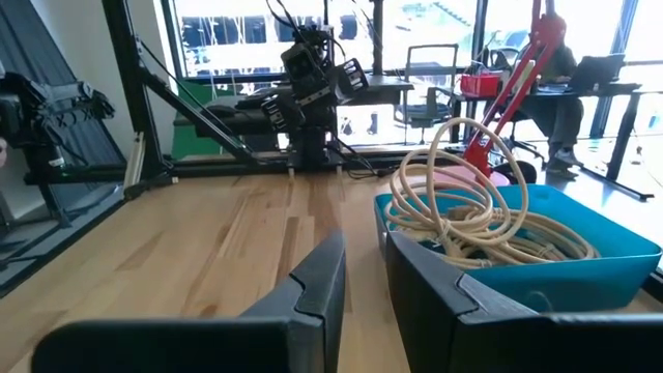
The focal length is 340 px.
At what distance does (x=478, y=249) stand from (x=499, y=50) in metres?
2.99

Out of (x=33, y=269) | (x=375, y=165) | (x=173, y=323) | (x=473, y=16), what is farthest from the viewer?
(x=473, y=16)

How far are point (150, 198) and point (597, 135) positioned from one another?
14.047 ft

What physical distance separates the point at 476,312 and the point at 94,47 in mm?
3363

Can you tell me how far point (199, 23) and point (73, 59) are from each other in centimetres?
120.5

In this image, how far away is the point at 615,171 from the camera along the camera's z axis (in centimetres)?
284.6

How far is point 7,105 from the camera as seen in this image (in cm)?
62.6

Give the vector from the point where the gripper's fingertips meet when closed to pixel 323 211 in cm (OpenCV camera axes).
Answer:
(-3.5, 2.5, 46.6)

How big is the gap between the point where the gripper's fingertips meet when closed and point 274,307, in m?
0.05

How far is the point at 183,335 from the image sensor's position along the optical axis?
34mm

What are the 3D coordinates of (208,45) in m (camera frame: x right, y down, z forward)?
(-1.314, -1.439, 3.395)

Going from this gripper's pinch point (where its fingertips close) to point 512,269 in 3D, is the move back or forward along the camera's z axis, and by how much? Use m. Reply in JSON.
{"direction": "forward", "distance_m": 0.205}

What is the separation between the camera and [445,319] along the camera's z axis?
62 millimetres

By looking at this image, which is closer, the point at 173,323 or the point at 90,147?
the point at 173,323

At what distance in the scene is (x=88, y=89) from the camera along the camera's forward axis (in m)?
0.86

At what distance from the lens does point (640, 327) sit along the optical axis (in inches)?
1.38

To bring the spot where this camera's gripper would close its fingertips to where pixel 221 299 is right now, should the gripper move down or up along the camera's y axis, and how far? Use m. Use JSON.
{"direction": "down", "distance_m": 0.108}

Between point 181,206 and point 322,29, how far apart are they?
41.8cm

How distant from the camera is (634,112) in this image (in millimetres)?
2694

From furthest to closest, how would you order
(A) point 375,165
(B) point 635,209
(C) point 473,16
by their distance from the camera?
(C) point 473,16 > (B) point 635,209 > (A) point 375,165

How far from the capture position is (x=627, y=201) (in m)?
2.45

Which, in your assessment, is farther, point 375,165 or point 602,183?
point 602,183

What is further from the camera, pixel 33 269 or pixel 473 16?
pixel 473 16

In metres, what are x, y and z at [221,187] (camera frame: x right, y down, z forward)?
(-0.244, 0.001, 0.702)

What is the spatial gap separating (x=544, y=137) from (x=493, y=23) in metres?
1.24

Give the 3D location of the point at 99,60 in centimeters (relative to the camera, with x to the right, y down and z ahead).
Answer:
(-187.9, -99.4, 262.1)

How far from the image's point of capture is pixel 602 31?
11.187ft
